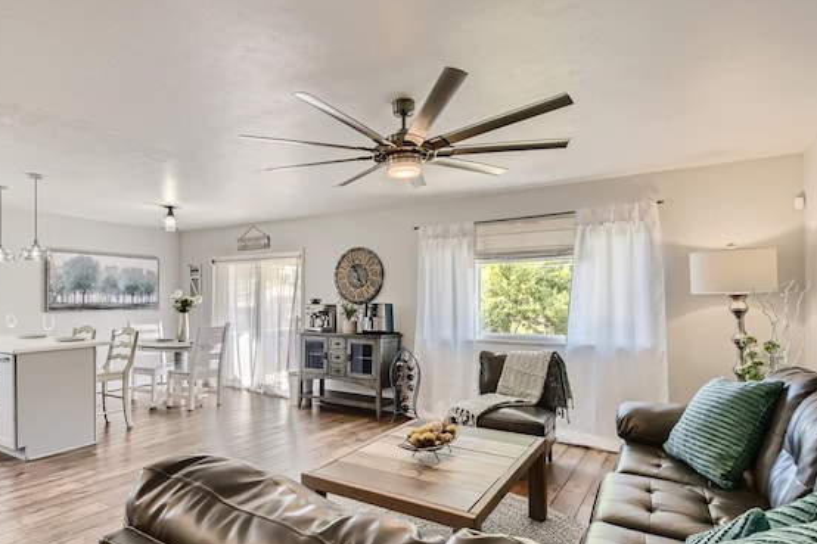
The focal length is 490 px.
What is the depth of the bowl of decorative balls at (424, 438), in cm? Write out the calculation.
Opposite edges: (405, 436), (457, 436)
Physical size ≈ 27.0 cm
Size in the image = 457 - 405 = 52 px
Depth = focal length * physical size / size in the image = 490 * 27.0 / 52 = 254.4 cm
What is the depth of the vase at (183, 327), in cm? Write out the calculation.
Opposite edges: (183, 312), (182, 342)
Physical size ≈ 36.2 cm
Size in the image = sqrt((183 - 182)^2 + (342 - 312)^2) = 30 px
Depth = focal length * physical size / size in the image = 490 * 36.2 / 30 = 591.3 cm
